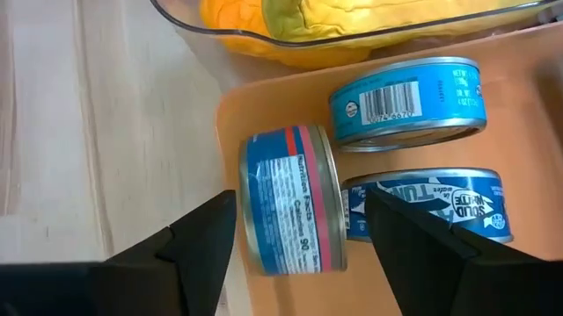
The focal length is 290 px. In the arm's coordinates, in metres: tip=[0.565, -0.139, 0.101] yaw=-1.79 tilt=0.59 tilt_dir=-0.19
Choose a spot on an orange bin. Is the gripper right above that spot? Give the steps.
Orange bin: at (528, 154)
Where the gripper would land: (305, 206)
Error right in the picture: about 0.178 m
Error up in the picture: about 0.044 m
Picture right, in the arm's axes = (cos(yaw), sin(yaw)) = (cos(-1.79), sin(-1.79)) = (-0.217, -0.976)
Picture up, in the arm's axes = (-sin(yaw), cos(yaw)) = (0.976, -0.217)
Move = error right * picture right + error up * picture up = 0.178 * (-0.217, -0.976) + 0.044 * (0.976, -0.217) = (0.004, -0.183) m
Target = tip + move = (0.565, -0.139) + (0.004, -0.183) = (0.569, -0.322) m
Length of the move = sqrt(0.004^2 + (-0.183)^2) = 0.183 m
Lined up (within 0.02 m)? 0.183 >= 0.02, so no
